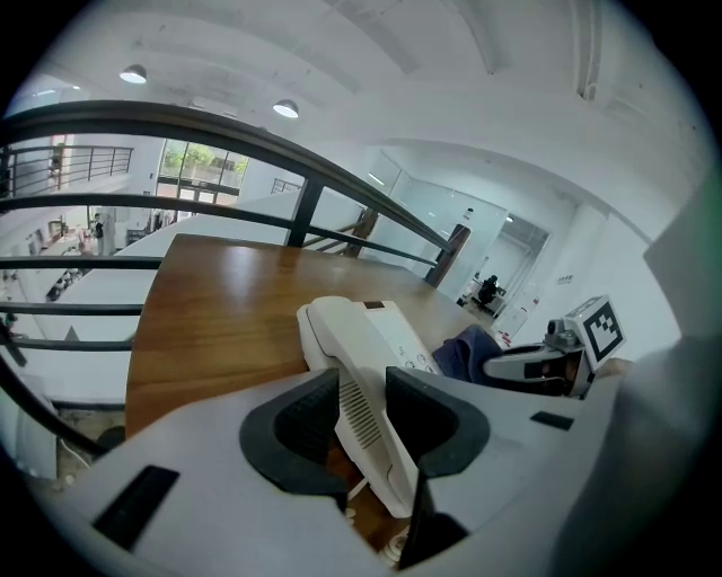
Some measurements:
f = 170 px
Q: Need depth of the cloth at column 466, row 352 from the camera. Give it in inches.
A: 7.9
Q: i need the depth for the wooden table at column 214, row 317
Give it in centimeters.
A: 18.3
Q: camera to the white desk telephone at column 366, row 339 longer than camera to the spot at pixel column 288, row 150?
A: no
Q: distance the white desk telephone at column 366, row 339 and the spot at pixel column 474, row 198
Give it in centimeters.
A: 522.4
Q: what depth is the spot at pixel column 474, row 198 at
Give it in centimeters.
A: 372.4
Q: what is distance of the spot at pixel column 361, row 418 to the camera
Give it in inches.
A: 4.6
